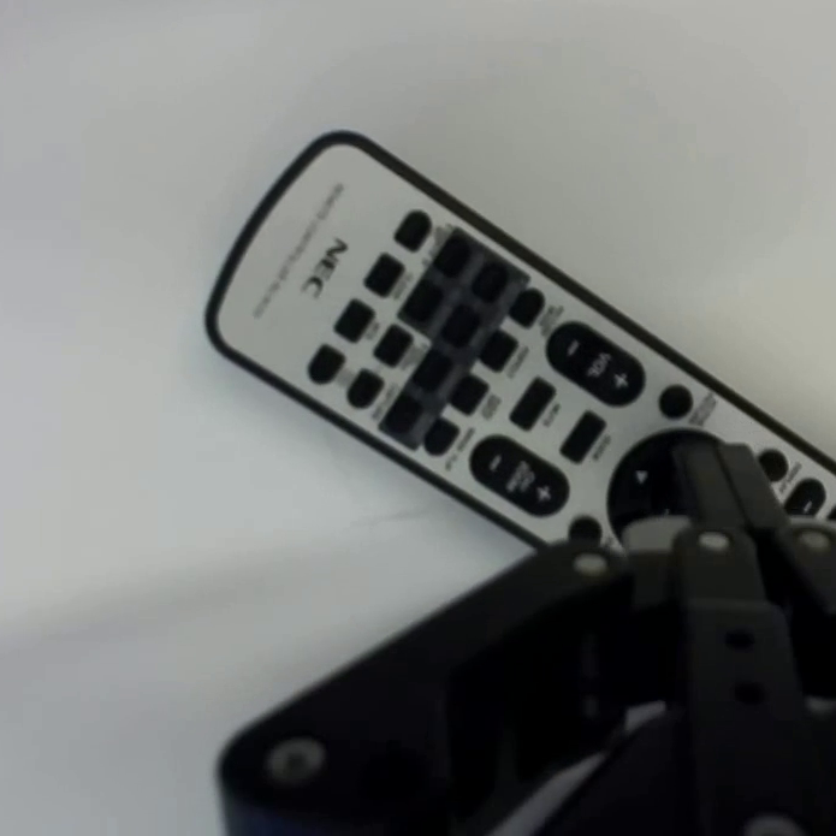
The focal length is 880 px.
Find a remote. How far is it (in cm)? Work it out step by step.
Position in the image: (390, 310)
Edge pixels: (494, 521), (631, 321)
Size in pixels = sqrt((631 - 494)^2 + (521 - 321)^2) = 242 px
Real size: about 4.9 cm
Depth = focal length * real size / size in pixels = 880 * 4.9 / 242 = 17.8 cm
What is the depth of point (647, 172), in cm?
19.3
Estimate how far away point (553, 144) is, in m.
0.19
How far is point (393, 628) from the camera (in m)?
0.20
